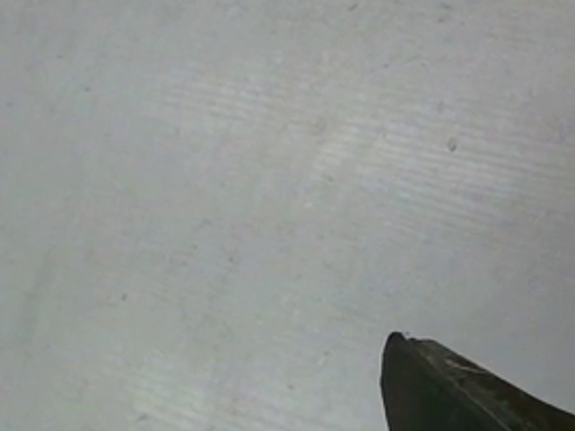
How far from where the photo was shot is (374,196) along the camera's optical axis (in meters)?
0.330

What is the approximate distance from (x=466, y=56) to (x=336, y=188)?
7.2 cm

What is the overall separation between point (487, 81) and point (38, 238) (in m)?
0.208

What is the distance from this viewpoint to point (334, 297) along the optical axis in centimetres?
33.0

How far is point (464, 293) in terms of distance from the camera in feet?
1.040

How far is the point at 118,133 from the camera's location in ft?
1.193

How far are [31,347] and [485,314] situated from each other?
19.9 cm

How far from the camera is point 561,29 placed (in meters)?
0.317

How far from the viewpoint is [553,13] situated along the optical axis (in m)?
0.319

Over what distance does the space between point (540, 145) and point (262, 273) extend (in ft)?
0.388

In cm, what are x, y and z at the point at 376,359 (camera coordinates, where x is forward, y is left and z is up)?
(32.3, -3.4, -5.6)

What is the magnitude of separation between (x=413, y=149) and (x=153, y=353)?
139 mm

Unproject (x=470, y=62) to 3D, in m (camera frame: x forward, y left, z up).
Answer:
(0.325, -0.070, 0.059)

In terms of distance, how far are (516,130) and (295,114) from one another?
87 mm

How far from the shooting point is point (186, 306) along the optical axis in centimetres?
34.7

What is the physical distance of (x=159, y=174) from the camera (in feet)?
1.168

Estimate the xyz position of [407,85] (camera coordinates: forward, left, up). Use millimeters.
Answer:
(331, -47, 52)

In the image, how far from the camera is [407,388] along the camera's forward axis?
13.7 centimetres
